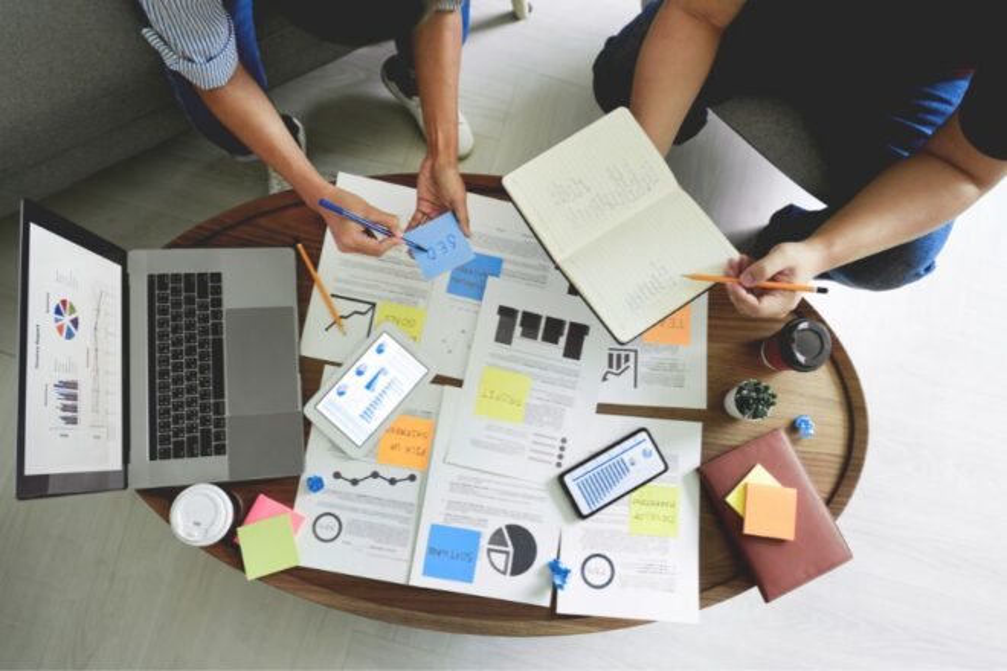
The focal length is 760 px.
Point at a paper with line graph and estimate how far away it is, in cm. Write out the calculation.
Position in the image: (366, 497)
Endpoints: (333, 571), (427, 385)
Size in the image = √((427 − 333)² + (571 − 385)²) = 208 px
Actual size ≈ 26.1 cm
Distance = focal length × actual size ÷ size in the image = 760 × 26.1 ÷ 208 = 95.4 cm
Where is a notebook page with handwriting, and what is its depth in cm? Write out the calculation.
Position in the image: (620, 224)
Endpoints: (556, 148), (684, 304)
Size in the image = √((684 − 556)² + (304 − 148)²) = 202 px
Actual size ≈ 24.9 cm
Distance = focal length × actual size ÷ size in the image = 760 × 24.9 ÷ 202 = 93.7 cm
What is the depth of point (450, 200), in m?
1.03
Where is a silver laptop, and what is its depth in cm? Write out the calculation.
Position in the image: (151, 363)
Endpoints: (20, 339), (298, 391)
Size in the image = √((298 − 20)² + (391 − 339)²) = 283 px
Actual size ≈ 35.4 cm
Distance = focal length × actual size ÷ size in the image = 760 × 35.4 ÷ 283 = 95.1 cm
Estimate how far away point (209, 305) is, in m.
0.99
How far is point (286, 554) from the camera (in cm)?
92.8
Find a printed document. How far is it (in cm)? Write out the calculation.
Position in the image: (484, 528)
Endpoints: (444, 388), (527, 603)
Size in the image = √((527 − 444)² + (603 − 388)²) = 230 px
Actual size ≈ 28.8 cm
Distance = focal length × actual size ÷ size in the image = 760 × 28.8 ÷ 230 = 95.2 cm
